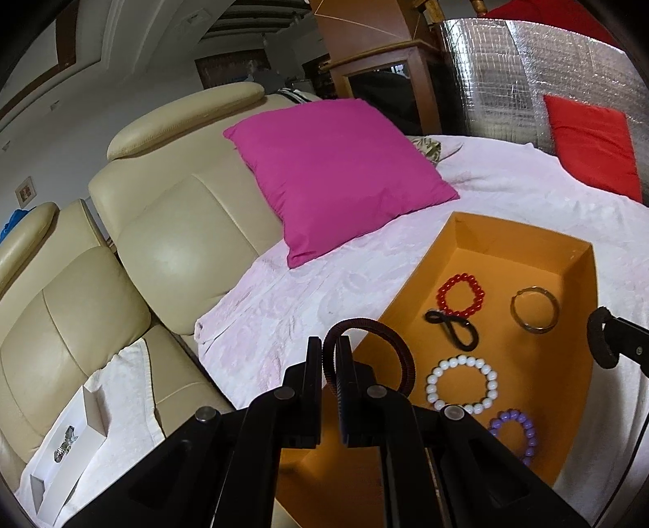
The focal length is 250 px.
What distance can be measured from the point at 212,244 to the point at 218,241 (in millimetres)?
12

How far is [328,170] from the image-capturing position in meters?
0.43

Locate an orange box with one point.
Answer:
(578, 366)

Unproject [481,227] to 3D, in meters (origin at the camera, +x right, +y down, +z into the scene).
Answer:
(0.202, -0.050, 0.277)

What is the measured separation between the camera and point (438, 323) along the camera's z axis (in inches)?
9.65

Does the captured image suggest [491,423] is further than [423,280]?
No

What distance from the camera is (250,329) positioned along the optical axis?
0.36m

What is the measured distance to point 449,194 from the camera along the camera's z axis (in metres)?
0.49

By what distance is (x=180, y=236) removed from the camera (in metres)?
0.42

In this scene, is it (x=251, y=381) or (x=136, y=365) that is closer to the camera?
(x=251, y=381)

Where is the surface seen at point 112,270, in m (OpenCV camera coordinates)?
(-0.521, 0.005, 0.455)

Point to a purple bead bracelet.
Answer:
(515, 436)

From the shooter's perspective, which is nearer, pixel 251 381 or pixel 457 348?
pixel 457 348

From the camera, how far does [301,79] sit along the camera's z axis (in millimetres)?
3996

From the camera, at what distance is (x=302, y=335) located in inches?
12.20

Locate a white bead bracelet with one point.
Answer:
(461, 383)

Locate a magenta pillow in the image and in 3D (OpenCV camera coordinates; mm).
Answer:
(336,170), at (22, -168, 430)

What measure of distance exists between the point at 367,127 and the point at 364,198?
197mm

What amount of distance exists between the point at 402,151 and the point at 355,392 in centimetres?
51.7

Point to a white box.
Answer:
(66, 448)

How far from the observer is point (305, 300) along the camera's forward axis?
35.9 cm

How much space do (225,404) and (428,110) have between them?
3.427ft

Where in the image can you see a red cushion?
[590,145]
